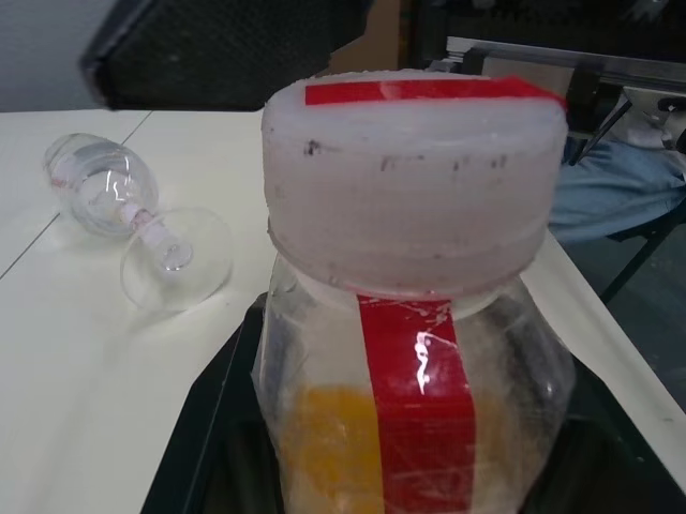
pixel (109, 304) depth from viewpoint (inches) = 10.4
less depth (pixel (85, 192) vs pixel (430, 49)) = pixel (430, 49)
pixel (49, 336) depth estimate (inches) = 9.6
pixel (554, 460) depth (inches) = 2.5
